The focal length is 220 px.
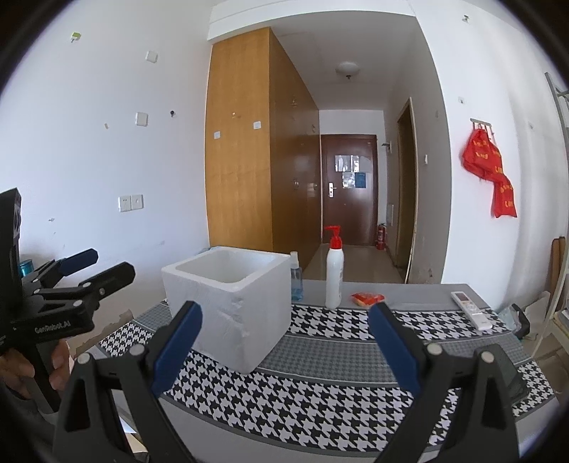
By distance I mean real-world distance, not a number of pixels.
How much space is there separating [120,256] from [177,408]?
3.580 ft

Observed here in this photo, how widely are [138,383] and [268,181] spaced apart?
1563 millimetres

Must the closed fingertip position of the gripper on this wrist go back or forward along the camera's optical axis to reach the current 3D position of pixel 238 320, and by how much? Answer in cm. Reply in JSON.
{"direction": "forward", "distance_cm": 14.8}

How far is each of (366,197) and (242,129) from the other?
279.1cm

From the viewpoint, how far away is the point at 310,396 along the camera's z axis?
0.258 metres

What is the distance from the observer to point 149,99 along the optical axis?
976 mm

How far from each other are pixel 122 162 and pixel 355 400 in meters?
1.399

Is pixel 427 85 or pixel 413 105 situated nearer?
pixel 427 85

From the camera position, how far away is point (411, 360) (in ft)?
0.208

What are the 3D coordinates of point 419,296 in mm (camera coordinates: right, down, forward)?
(378, 151, 515)

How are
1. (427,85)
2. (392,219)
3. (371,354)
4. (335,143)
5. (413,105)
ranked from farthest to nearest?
(335,143) → (392,219) → (413,105) → (427,85) → (371,354)

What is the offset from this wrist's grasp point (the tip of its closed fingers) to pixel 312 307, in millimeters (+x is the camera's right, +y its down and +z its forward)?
(66, 123, 389)

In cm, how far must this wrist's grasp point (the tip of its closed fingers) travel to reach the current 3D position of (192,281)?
21.6

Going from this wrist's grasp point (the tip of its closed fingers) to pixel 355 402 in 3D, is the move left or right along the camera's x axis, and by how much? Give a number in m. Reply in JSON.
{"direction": "right", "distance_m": 0.099}

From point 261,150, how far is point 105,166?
1073 millimetres

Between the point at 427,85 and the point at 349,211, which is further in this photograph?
the point at 349,211

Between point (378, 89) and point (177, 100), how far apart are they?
2.678m

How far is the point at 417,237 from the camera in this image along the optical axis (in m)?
1.831

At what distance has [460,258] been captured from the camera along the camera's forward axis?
1125 mm

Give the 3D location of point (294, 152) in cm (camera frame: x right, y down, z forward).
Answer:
(9.3, -90.9, 206.7)

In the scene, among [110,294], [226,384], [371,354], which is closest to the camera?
[110,294]

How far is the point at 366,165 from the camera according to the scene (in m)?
3.501

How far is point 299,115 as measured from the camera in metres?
2.193

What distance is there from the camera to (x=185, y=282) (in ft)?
1.000

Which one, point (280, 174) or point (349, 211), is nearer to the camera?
point (280, 174)

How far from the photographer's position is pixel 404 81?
1.602 meters

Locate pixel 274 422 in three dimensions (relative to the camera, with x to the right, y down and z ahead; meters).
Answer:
(-0.015, 0.236, 0.215)
